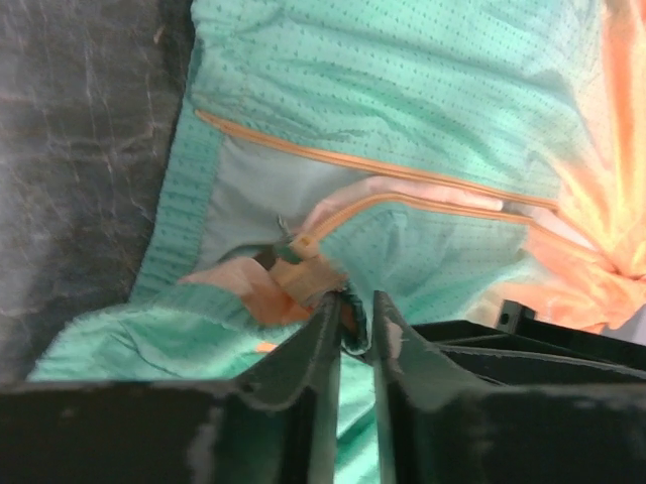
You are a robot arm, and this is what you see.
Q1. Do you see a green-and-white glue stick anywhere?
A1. no

Q2. Can you tell how far the orange zipper at (x=381, y=168) is from the camera in millimeters?
A2. approximately 255 millimeters

Q3. distance from point (x=542, y=167) to point (x=147, y=146) in millimeters?
A3. approximately 311 millimeters

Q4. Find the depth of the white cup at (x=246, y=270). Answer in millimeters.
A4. not in this picture

